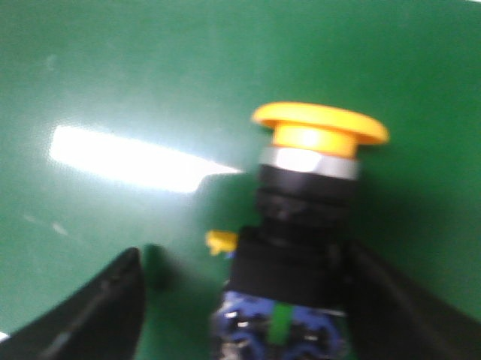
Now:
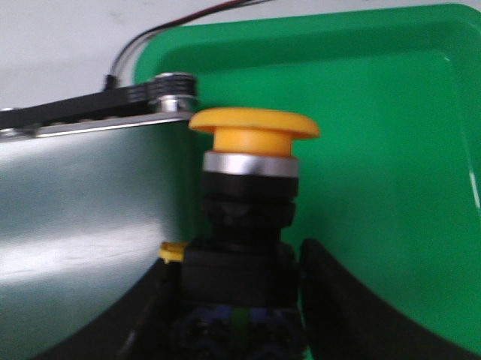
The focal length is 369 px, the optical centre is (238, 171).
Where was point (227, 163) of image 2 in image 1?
moved
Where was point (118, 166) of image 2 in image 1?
out of view
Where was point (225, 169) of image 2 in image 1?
moved
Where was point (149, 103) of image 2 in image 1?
out of view
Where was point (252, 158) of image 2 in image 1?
moved
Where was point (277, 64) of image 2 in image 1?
out of view
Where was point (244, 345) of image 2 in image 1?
moved
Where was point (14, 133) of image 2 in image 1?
out of view
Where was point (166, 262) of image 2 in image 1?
on the gripper
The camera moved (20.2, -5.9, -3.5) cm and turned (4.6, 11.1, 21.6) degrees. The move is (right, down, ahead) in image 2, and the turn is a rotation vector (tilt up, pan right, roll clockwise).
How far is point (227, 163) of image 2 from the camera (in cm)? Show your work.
Same point in image 1: it moved, so can't triangulate
Estimated depth ≈ 9.8 cm
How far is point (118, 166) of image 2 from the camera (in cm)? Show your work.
Same point in image 1: out of view, so can't triangulate
Estimated depth ≈ 18.8 cm
